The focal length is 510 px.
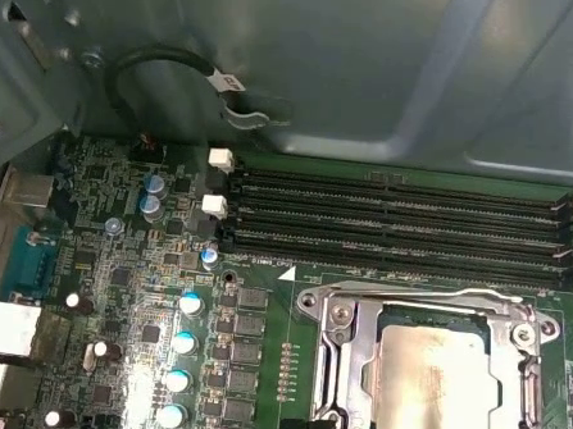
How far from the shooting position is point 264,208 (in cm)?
20.9

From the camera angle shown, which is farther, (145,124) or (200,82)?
(145,124)

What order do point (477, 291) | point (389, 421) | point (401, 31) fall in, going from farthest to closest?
point (477, 291) → point (389, 421) → point (401, 31)

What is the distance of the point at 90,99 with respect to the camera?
18.9 centimetres

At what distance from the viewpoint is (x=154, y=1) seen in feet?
0.497

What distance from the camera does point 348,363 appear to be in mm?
184

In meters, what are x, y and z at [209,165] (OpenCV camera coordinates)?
(-0.031, -0.019, 0.203)

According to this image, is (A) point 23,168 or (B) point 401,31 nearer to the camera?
(B) point 401,31

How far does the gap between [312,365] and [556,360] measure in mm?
94

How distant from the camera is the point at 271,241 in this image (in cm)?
20.4

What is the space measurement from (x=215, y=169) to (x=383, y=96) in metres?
0.069

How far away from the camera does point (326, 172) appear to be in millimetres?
218

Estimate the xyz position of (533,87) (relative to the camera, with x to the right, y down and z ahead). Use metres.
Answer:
(0.080, -0.041, 0.167)

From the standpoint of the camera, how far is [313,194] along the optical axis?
213mm

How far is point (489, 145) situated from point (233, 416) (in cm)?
14.2

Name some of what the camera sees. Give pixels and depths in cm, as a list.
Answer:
- cpu cover (433, 297): 19.6 cm

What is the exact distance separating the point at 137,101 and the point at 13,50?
0.191 ft

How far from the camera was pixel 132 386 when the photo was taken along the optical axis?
0.603ft
